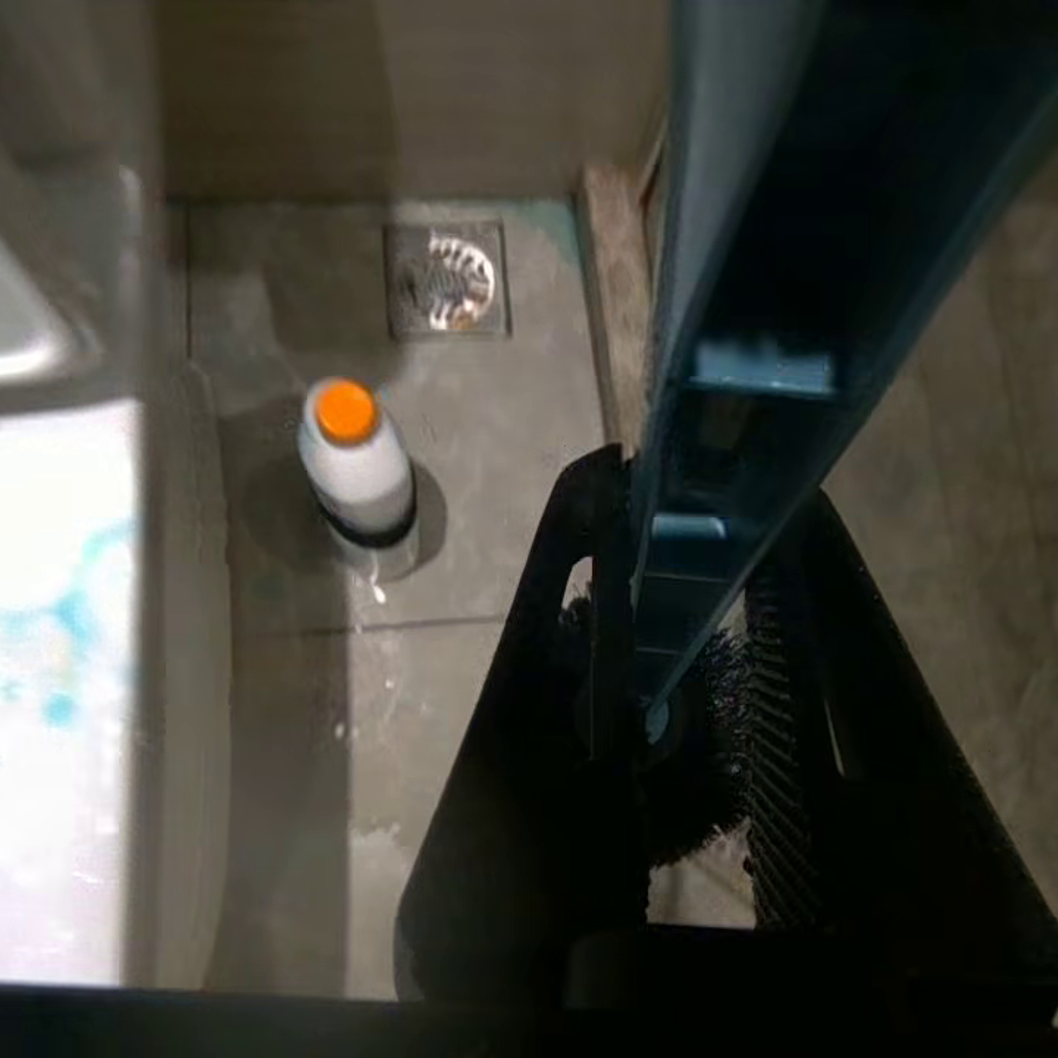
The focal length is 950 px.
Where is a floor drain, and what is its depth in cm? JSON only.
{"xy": [447, 278], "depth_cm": 76.6}
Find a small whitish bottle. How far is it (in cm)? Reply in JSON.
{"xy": [356, 470], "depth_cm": 50.6}
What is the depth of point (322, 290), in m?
0.741
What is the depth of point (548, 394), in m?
0.767
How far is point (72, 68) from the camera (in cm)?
27.0
